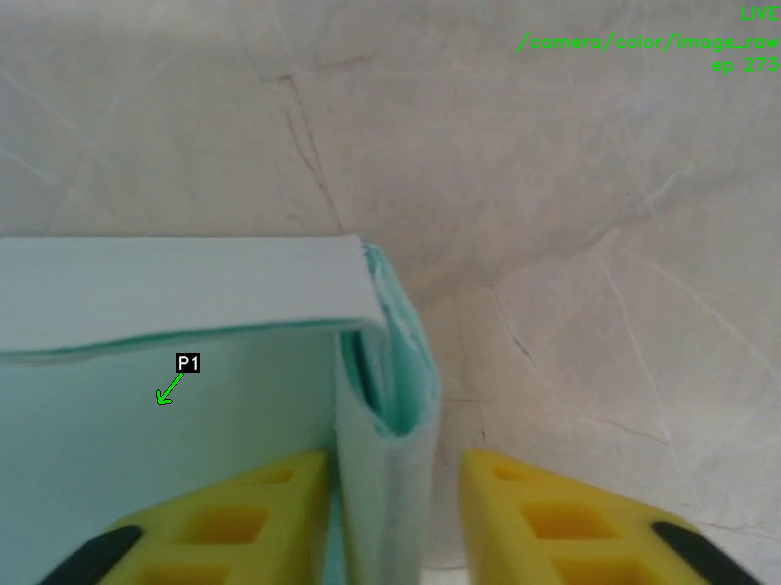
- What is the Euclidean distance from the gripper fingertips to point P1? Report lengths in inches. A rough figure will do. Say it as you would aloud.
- Two inches
